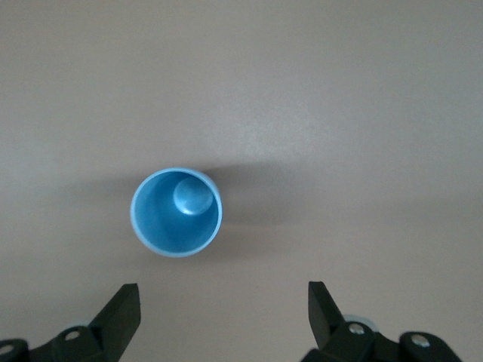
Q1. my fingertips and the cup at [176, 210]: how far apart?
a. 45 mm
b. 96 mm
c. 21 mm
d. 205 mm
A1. d. 205 mm

